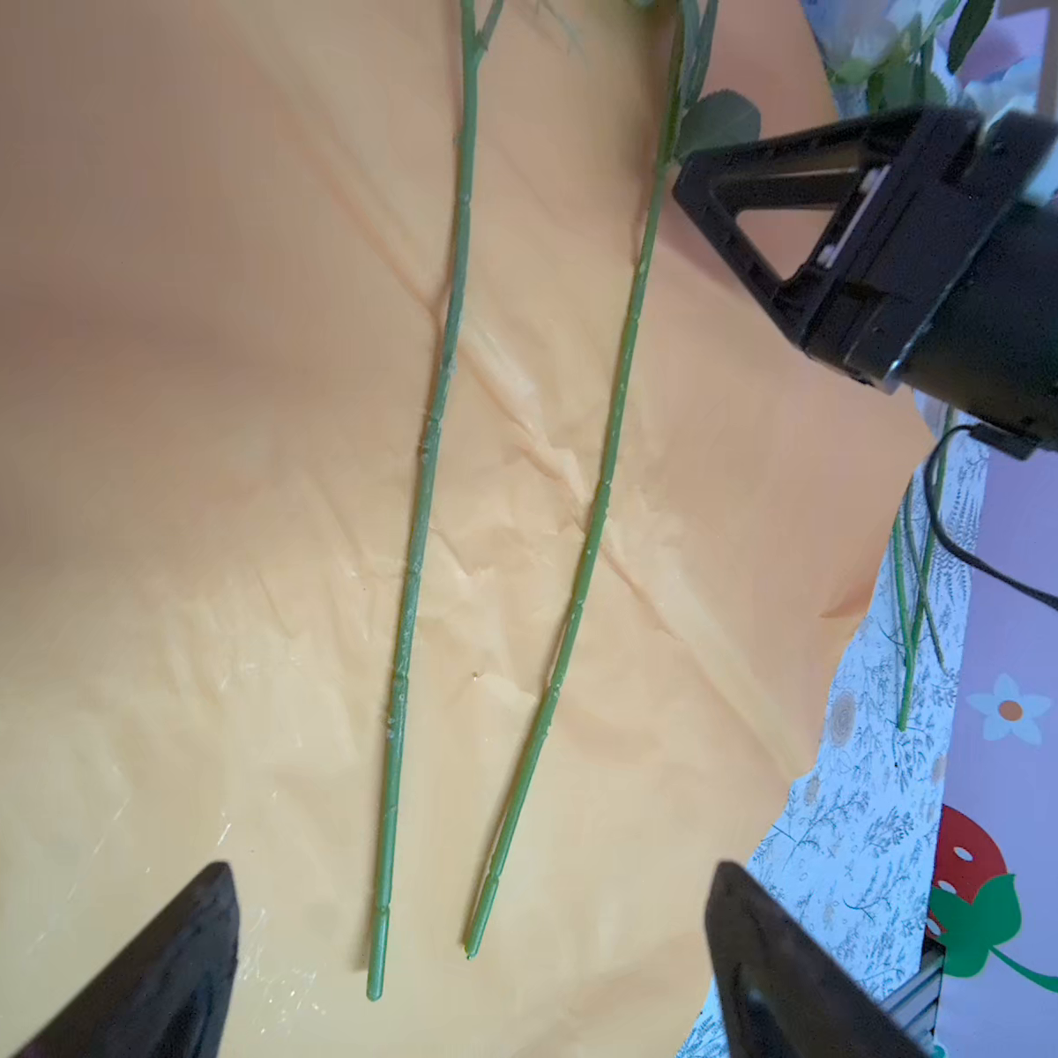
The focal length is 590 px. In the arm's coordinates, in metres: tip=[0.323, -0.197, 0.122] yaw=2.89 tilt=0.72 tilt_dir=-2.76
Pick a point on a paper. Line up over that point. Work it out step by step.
Paper: pixel (50, 292)
Going straight down, the gripper lands at: (264, 708)
Offset right in the picture ~ -0.050 m
Offset up in the picture ~ 0.108 m
Picture right, in the arm's axes = (cos(yaw), sin(yaw)) = (cos(2.89), sin(2.89)) = (-0.969, 0.249)
Picture up, in the arm's axes = (-sin(yaw), cos(yaw)) = (-0.249, -0.969)
Move = offset right * picture right + offset up * picture up = -0.050 * (-0.969, 0.249) + 0.108 * (-0.249, -0.969) = (0.022, -0.117) m
Target = tip + move = (0.323, -0.197) + (0.022, -0.117) = (0.345, -0.314) m
Distance to move = sqrt(0.022**2 + (-0.117)**2) = 0.119 m
Lined up before the move (within 0.02 m)? 0.119 >= 0.02, so no
